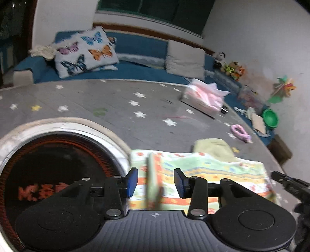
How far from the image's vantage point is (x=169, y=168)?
0.220 m

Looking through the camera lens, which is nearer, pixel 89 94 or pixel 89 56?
pixel 89 94

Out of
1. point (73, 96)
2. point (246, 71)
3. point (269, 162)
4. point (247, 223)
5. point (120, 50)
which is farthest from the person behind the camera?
point (246, 71)

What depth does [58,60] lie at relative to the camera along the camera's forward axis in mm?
916

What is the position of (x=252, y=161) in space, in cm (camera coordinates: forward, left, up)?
(30.4, -24.4, -6.4)

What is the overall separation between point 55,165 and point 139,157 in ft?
0.458

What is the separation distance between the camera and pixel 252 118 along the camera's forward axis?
1295mm

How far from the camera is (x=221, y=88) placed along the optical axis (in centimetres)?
178.4

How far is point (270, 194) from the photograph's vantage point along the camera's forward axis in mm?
225

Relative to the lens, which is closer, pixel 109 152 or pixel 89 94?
pixel 109 152

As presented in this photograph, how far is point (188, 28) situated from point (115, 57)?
190.8 cm

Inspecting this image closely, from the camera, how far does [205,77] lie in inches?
76.58

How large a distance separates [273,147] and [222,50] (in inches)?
69.13

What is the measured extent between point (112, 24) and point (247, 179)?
84.82 inches

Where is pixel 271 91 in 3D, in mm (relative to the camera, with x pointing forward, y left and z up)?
(1371, -1511, 583)

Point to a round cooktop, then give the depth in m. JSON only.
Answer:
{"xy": [56, 174], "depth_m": 0.172}

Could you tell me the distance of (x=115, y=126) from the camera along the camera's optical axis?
27.6cm

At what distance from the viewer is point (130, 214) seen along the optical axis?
2.39 inches
